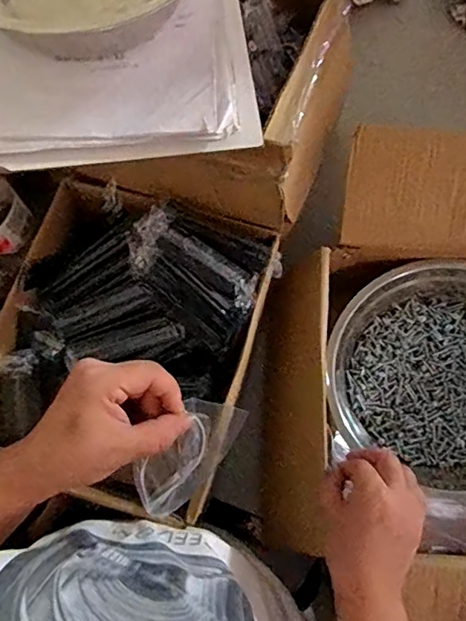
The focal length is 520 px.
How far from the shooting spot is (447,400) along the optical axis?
576 millimetres

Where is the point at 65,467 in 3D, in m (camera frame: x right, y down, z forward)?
(-0.108, 0.102, 0.339)

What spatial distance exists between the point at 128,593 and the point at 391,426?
0.348 metres

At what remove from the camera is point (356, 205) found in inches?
21.33

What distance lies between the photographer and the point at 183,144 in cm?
43.3

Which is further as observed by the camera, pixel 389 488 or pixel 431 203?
pixel 431 203

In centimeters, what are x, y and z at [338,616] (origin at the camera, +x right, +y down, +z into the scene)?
(8.5, 24.5, 40.5)

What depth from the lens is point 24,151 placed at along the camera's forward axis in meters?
0.434

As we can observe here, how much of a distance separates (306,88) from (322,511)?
0.396 meters

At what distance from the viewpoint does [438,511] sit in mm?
477

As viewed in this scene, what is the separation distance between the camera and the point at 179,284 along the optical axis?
0.548 metres

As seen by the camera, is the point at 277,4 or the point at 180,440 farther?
the point at 277,4

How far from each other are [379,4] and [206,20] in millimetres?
463

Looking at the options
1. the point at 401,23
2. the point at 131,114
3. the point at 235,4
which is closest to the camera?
the point at 131,114

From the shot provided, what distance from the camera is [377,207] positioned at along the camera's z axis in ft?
1.775

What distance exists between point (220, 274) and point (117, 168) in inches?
6.17

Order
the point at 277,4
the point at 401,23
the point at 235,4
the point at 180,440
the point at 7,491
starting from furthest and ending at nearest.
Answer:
the point at 401,23 → the point at 277,4 → the point at 235,4 → the point at 180,440 → the point at 7,491

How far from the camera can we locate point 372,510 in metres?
0.398

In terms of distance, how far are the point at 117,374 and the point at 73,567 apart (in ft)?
0.392

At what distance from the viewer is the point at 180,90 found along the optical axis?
45.2cm

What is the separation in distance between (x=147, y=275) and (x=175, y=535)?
0.840ft

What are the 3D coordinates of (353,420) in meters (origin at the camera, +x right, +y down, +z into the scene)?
(0.132, 0.121, 0.557)

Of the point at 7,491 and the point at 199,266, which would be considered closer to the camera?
the point at 7,491
